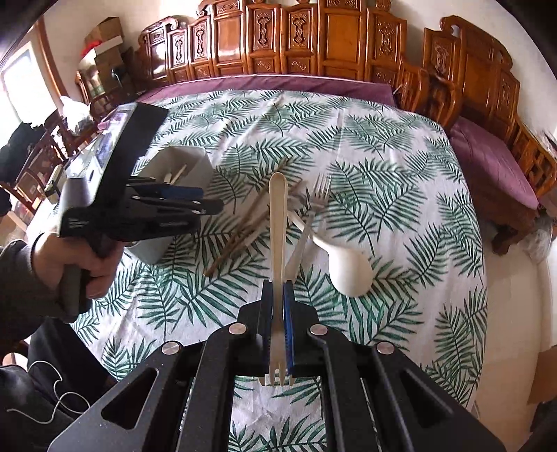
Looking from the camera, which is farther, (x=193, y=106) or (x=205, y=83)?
(x=205, y=83)

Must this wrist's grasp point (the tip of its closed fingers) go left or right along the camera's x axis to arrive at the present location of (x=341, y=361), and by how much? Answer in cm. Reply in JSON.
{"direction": "right", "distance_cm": 2.0}

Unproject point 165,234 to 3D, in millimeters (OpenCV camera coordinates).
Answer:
(-89, 0, 155)

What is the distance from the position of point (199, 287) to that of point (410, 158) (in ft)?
1.464

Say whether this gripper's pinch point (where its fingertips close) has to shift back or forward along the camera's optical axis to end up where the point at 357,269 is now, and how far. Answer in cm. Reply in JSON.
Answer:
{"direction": "forward", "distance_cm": 10.0}

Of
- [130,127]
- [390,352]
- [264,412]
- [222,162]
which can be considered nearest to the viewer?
[390,352]

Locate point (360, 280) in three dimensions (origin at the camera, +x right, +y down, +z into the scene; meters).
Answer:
(0.094, 0.052, 0.228)

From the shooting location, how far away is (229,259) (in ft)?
0.897

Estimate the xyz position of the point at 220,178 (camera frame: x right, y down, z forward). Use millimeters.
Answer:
(-99, -98, 358)

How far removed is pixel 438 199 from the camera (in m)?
0.297

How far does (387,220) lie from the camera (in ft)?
0.932

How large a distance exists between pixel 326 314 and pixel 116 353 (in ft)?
0.971

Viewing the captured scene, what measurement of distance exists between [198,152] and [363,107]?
443 millimetres

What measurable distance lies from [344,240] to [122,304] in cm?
33.4

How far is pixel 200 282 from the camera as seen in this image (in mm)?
260

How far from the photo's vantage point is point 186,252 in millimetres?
285

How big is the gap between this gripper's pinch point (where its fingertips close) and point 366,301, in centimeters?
15.0

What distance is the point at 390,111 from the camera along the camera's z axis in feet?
1.506

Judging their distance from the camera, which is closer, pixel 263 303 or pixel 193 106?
pixel 263 303

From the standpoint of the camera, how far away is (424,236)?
264 millimetres

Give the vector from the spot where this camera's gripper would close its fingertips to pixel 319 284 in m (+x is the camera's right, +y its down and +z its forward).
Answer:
(0.048, 0.022, 0.117)

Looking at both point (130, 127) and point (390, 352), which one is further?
point (130, 127)

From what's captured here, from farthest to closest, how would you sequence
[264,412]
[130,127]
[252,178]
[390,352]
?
1. [252,178]
2. [264,412]
3. [130,127]
4. [390,352]

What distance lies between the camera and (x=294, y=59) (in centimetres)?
92.5

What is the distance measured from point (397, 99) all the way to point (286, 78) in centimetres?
58.4

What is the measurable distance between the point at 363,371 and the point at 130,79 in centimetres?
222.1

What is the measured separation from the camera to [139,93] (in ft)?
4.196
